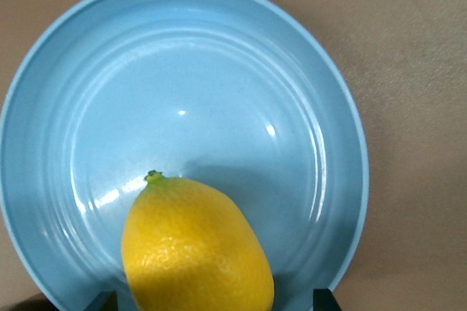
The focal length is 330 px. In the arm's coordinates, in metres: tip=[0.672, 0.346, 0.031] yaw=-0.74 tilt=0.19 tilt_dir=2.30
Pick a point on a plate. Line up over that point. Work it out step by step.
Plate: at (89, 86)
Where the gripper would land: (216, 294)
Error right in the image ~ -0.077 m
Error up in the image ~ 0.107 m
Image right, in the arm's axes = (cos(yaw), sin(yaw)) = (cos(-0.74), sin(-0.74)) = (0.738, -0.674)
Image up, in the arm's axes = (-sin(yaw), cos(yaw)) = (0.674, 0.738)
Move = error right * image right + error up * image up = -0.077 * (0.738, -0.674) + 0.107 * (0.674, 0.738) = (0.015, 0.131) m
New position = tip + move = (0.672, 0.346) + (0.015, 0.131) = (0.687, 0.477) m
Distance to move = sqrt(0.015**2 + 0.131**2) = 0.132 m
Lined up before the move (within 0.02 m)? 0.132 >= 0.02, so no
